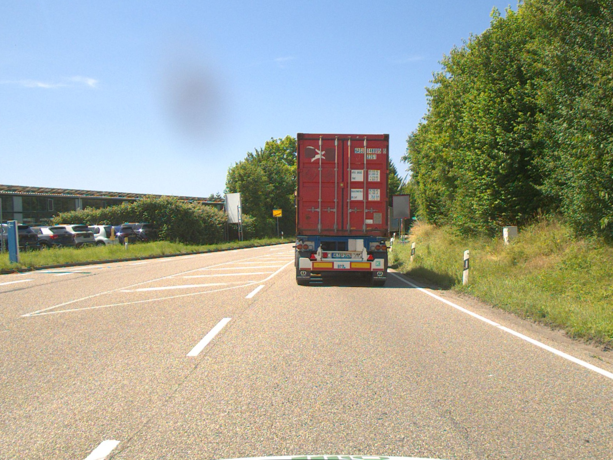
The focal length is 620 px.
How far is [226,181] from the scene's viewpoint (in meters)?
62.0

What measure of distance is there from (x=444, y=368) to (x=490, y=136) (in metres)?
16.8

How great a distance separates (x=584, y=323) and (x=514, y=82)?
43.7ft

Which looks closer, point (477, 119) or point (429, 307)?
point (429, 307)

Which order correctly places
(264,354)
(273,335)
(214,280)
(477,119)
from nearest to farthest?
(264,354) → (273,335) → (214,280) → (477,119)

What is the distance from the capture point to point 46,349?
25.8 ft

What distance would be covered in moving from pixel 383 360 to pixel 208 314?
4.47m

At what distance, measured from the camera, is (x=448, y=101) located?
2612 centimetres

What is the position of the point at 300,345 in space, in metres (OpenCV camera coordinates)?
(-0.08, 1.43, 8.06)

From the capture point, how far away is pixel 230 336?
874 cm

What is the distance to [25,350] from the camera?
7.79m

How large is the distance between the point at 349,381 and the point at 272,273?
584 inches

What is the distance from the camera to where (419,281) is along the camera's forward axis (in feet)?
60.3

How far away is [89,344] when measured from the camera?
8183mm

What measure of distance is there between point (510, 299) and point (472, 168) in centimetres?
1277

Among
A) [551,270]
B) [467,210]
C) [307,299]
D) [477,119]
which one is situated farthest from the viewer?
[467,210]

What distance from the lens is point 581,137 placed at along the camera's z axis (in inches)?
597

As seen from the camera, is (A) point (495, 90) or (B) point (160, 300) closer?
(B) point (160, 300)

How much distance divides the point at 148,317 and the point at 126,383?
4.36 m

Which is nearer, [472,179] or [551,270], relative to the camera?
[551,270]

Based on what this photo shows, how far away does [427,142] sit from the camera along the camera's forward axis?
128ft

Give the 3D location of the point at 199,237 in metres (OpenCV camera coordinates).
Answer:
(-7.56, 0.51, 43.53)

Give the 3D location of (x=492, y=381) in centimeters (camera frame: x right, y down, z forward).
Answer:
(189, 147, 629)
